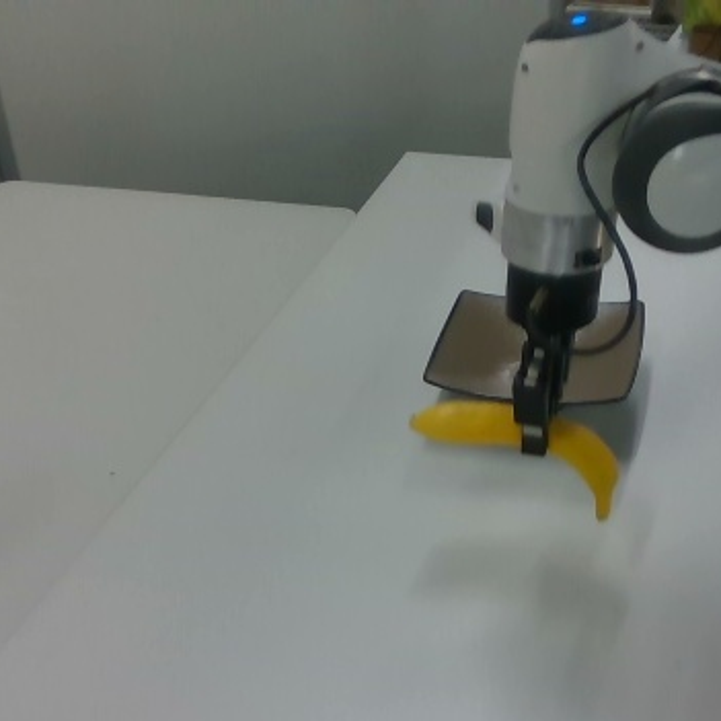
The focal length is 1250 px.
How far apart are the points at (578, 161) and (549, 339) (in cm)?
14.9
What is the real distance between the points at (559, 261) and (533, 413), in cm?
13.8
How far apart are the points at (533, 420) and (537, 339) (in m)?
0.071
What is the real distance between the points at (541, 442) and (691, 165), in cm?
31.6
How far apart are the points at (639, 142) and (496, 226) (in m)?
0.187
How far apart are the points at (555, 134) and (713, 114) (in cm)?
12.7
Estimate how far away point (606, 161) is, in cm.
91.9
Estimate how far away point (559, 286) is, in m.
0.972
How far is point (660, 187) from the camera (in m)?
0.821
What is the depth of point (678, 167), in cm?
81.2
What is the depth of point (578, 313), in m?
0.990
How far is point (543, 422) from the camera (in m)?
1.031
